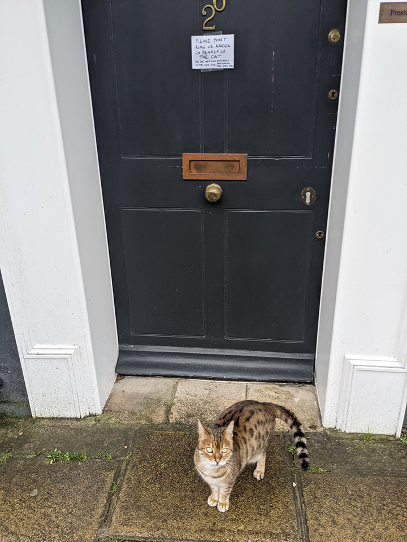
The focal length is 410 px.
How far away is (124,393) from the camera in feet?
10.8

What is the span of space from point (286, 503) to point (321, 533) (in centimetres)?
24

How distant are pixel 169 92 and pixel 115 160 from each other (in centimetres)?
61

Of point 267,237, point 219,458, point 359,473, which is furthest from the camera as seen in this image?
point 267,237

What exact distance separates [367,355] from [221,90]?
6.56ft

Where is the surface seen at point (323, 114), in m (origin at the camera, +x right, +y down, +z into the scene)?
(0.78, -1.03, 2.70)

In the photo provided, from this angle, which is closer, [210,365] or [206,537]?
[206,537]

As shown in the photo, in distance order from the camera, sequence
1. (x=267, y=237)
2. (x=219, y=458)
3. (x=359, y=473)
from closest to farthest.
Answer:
(x=219, y=458), (x=359, y=473), (x=267, y=237)

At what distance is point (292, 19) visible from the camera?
8.29ft

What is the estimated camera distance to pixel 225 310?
3.29m

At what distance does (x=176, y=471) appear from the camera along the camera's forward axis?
2627 mm

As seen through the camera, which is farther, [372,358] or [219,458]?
[372,358]

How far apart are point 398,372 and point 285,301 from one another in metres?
0.92

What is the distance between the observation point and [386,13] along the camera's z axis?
2100 millimetres

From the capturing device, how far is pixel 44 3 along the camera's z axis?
2188 mm

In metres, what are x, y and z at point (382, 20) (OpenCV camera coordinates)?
(0.92, -1.29, 2.11)

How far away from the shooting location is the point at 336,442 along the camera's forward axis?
281 cm

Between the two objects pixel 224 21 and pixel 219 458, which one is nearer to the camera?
pixel 219 458

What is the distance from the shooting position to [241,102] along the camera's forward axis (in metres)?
2.73

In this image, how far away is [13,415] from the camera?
123 inches

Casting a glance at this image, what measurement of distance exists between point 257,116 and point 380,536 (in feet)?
8.48

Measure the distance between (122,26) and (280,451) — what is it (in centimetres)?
297

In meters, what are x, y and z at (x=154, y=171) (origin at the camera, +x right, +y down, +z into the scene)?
(-0.36, -0.71, 2.96)
